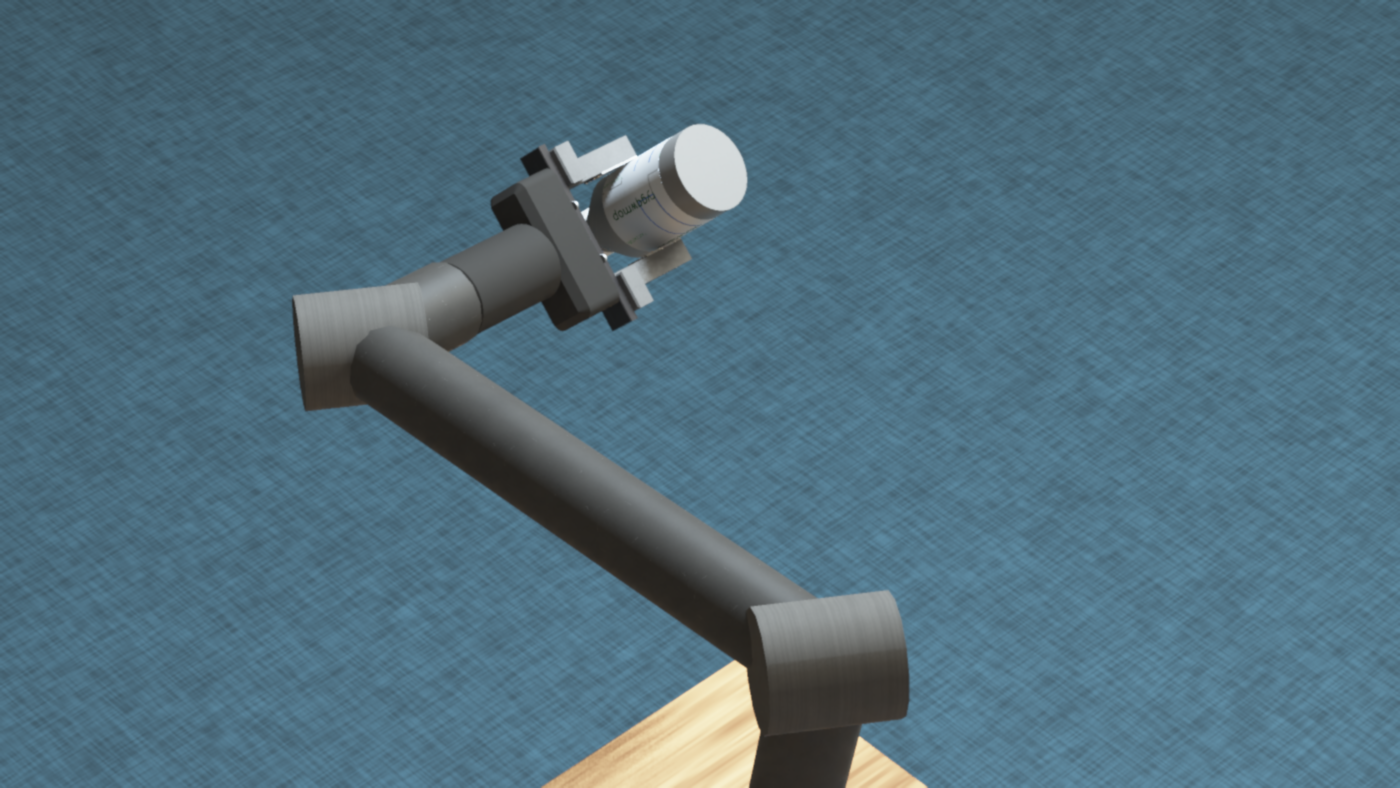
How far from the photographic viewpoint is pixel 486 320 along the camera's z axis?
2161 mm

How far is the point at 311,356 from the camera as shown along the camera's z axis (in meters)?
2.083

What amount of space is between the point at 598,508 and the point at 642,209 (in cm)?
33.6

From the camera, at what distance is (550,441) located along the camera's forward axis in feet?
6.558

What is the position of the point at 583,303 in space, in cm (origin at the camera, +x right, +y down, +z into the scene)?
(-6.5, -5.1, 220.7)

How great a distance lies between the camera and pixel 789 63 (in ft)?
13.223

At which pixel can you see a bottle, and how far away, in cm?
[666, 192], 223.5 cm

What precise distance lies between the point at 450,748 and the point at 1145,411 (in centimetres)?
76.0

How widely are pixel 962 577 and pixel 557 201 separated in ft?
4.272

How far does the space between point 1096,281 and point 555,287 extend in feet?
5.360

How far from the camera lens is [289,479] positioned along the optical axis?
3535 mm

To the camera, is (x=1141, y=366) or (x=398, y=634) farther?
(x=1141, y=366)

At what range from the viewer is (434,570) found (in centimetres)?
344.7

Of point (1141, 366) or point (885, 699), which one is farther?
point (1141, 366)

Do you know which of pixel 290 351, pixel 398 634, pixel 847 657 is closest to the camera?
pixel 847 657

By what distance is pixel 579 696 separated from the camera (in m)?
3.333

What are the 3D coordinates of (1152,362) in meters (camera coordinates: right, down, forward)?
(0.423, -0.029, 3.679)

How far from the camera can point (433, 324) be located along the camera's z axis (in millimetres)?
2124
